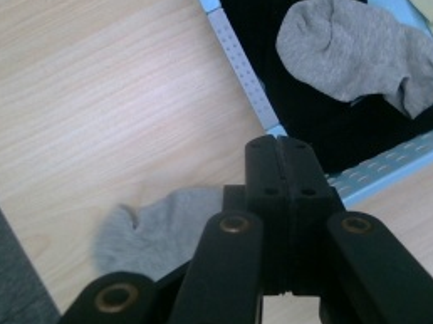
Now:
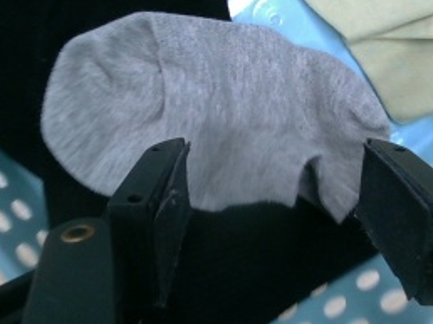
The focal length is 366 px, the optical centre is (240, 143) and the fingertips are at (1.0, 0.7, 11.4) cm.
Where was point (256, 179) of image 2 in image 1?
[372, 88]
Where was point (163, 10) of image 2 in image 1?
out of view
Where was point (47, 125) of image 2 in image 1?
[279, 42]
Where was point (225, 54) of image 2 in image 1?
[363, 22]
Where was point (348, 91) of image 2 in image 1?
[427, 49]
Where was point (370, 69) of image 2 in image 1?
out of view
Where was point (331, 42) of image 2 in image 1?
[419, 24]
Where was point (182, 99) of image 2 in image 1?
[341, 40]
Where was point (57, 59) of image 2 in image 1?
[287, 11]
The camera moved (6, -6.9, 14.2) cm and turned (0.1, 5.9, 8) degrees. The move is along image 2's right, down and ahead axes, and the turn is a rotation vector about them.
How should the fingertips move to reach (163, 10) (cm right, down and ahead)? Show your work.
In image 1: out of view, so can't triangulate
Depth by eye: about 14.8 cm
Right of the camera = (x - centre x) * depth / focal length = (163 - 240) * 14.8 / 366 = -3.1 cm
Down from the camera = (y - centre y) * depth / focal length = (10 - 143) * 14.8 / 366 = -5.4 cm
Offset = (right, down, depth) - fingertips = (-3.1, -5.4, 14.8) - (1.0, 0.7, 11.4) = (-4.1, -6.1, 3.4) cm
Between the fingers? no
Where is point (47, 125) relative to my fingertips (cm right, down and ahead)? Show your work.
In image 1: (279, 42)
Lens distortion: small
Corrected for the turn = (279, 42) rotated by (-0.1, -5.9, -8) degrees = (227, 41)
Shift in x = 227 - 47 = 180 px
Pixels from centre = 227 - 240 = -13 px
Depth = (focal length * move right - pixels from centre * move ahead) / shift = (366 * 6 - (-13) * 14.2) / 180 = (2196 - (-184.6)) / 180 = 2380.6 / 180 = 13.2 cm
Right of the camera = (x - centre x) * depth / focal length = (47 - 240) * 13.2 / 366 = -7.0 cm
Down from the camera = (y - centre y) * depth / focal length = (125 - 143) * 13.2 / 366 = -0.6 cm
Offset = (right, down, depth) - fingertips = (-7.0, -0.6, 13.2) - (1.0, 0.7, 11.4) = (-8.0, -1.3, 1.8) cm
Between the fingers? no
